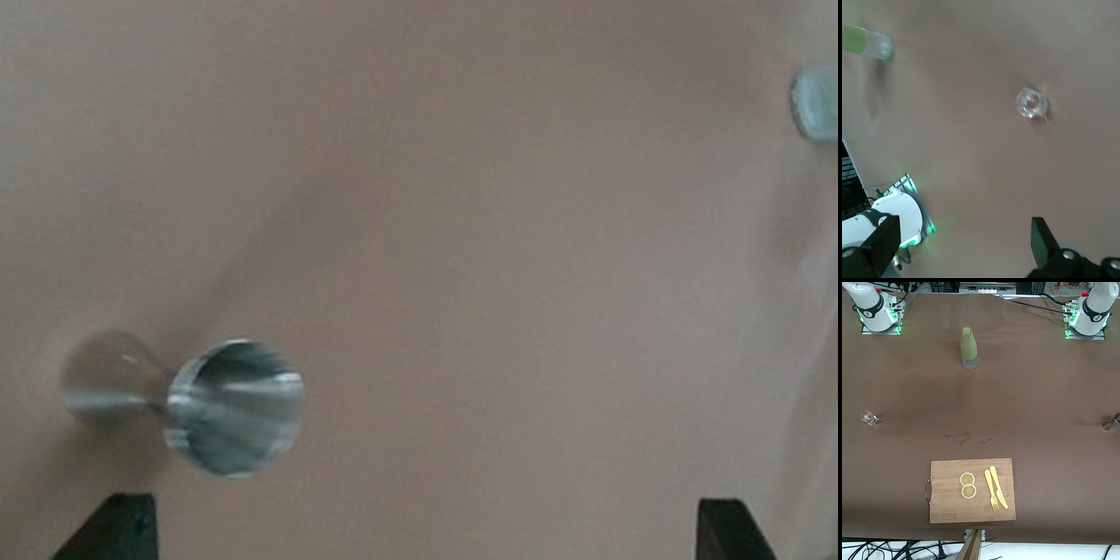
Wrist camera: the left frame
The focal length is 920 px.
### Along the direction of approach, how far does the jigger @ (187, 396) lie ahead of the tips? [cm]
15.9 cm ahead.

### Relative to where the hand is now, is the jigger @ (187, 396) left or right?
Left.

